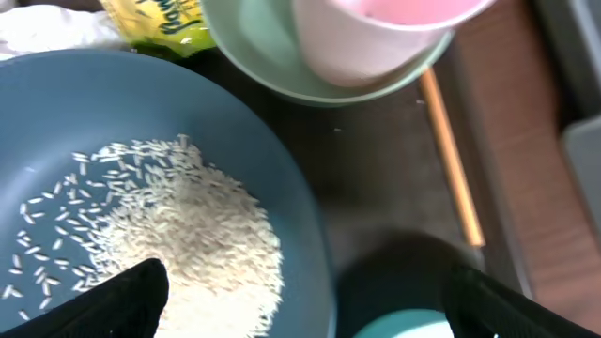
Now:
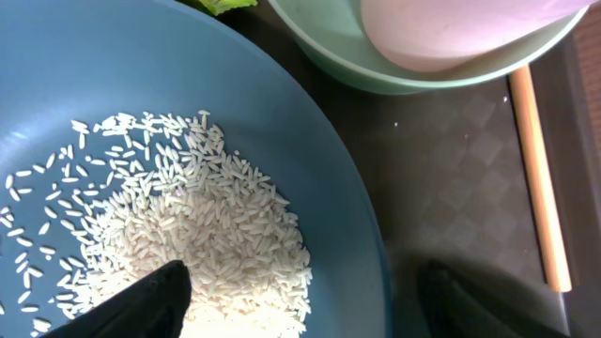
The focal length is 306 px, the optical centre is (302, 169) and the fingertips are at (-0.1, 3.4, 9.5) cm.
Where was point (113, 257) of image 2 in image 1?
[118, 261]
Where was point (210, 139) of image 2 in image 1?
[190, 156]
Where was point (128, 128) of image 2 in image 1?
[120, 154]
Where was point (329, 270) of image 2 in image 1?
[293, 249]
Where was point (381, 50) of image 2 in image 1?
[319, 75]
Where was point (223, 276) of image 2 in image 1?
[210, 263]
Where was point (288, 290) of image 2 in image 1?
[264, 269]
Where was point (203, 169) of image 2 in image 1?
[185, 181]
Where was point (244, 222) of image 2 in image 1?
[223, 219]
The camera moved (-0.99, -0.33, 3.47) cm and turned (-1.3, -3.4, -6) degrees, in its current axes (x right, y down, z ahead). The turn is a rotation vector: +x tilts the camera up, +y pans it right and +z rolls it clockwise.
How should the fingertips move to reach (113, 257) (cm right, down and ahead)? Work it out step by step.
Same point in image 1: (118, 261)
Lens distortion: small
Without the rotation = (118, 261) rotated by (1.3, 3.4, 6) degrees = (135, 233)
Parallax in y = 233 − 257 = -24 px
Pixels from centre = 233 − 169 = 64 px
Depth = (focal length × move down − pixels from centre × move ahead) ÷ parallax = (306 × (-0.33) − 64 × 3.47) ÷ (-24) = (-100.98 − 222.08) ÷ (-24) = -323.06 ÷ (-24) = 13.5 cm
Right of the camera ≈ -8.5 cm
Down from the camera ≈ 3.9 cm
Offset = (right, down, depth) − fingertips = (-8.5, 3.9, 13.5) − (-0.1, 3.4, 9.5) = (-8.4, 0.5, 4.0) cm
If I closed now, would that point be between the fingertips? no
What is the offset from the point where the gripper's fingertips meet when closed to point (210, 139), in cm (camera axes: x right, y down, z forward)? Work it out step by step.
Same point in image 1: (190, 156)
Lens distortion: small
Without the rotation = (190, 156) rotated by (1.3, 3.4, 6) degrees = (212, 139)
Parallax in x = 212 − 210 = 2 px, too small to triangulate
Estimated depth ≈ 13.0 cm
Right of the camera = (x − centre x) × depth ÷ focal length = (210 − 302) × 13.0 ÷ 306 = -3.9 cm
Down from the camera = (y − centre y) × depth ÷ focal length = (139 − 169) × 13.0 ÷ 306 = -1.3 cm
Offset = (right, down, depth) − fingertips = (-3.9, -1.3, 13.0) − (-0.1, 3.4, 9.5) = (-3.8, -4.7, 3.5) cm
If I closed now, would that point be between the fingertips? no
